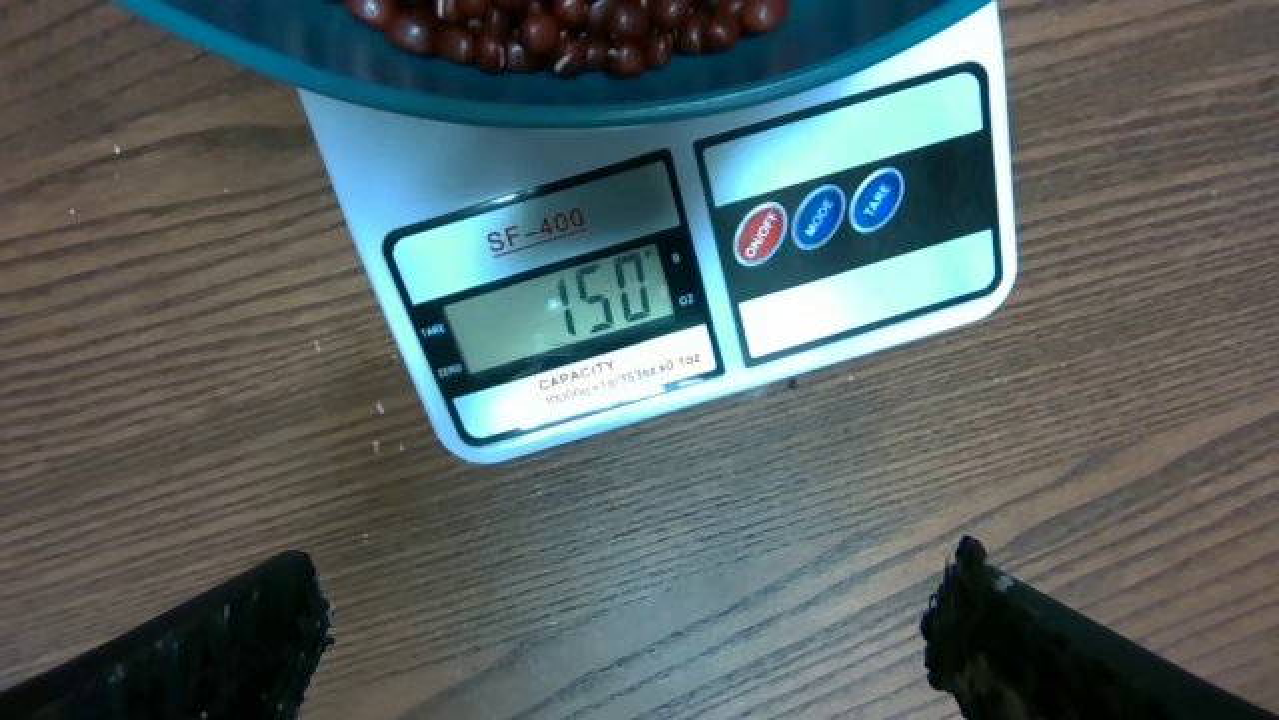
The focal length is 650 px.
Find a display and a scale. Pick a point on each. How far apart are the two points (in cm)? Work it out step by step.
Display: at (596, 299), depth ≈ 15.5 cm
Scale: at (628, 269), depth ≈ 15.3 cm
Difference in the image plane ≈ 1.0 cm
Depth difference = 15.5 − 15.3 = 0.2 cm
Distance = √(difference in the image plane² + depth difference²) = √(1.0² + 0.2²) = 1.0 cm
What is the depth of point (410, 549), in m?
0.185
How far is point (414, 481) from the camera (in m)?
0.181
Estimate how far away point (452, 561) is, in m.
0.187
